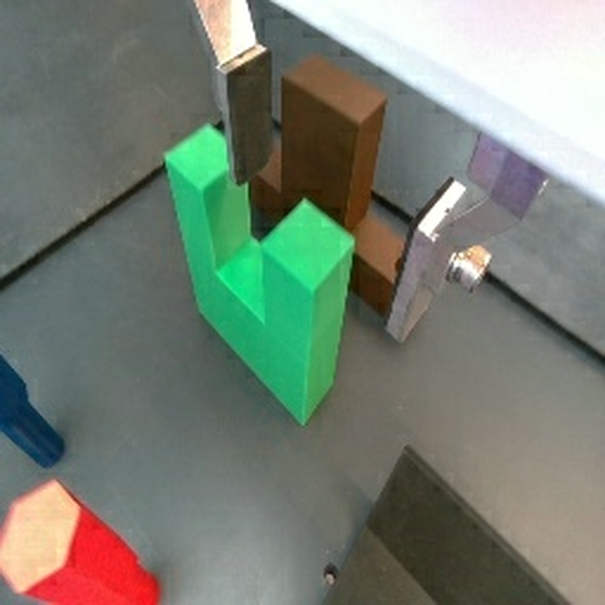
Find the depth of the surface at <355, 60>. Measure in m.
0.323m.
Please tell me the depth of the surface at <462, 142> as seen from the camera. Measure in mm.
287mm.
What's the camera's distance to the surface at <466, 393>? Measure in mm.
242mm.
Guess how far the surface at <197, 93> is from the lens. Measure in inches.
14.0in.
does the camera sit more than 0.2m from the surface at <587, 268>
Yes.
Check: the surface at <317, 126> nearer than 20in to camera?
Yes.
